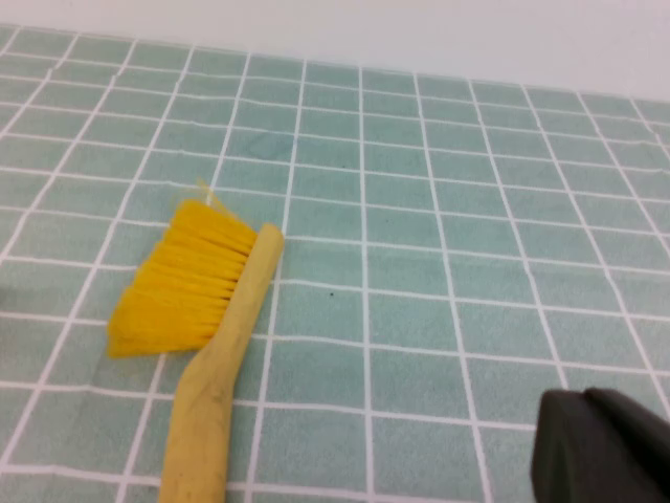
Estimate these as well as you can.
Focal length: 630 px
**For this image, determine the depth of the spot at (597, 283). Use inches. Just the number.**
15.1

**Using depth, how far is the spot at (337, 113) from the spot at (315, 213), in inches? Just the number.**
5.2

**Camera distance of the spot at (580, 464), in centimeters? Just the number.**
8.9

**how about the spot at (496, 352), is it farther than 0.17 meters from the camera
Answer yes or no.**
yes

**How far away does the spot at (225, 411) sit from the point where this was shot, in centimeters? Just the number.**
27.6

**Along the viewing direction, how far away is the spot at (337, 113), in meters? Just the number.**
0.499

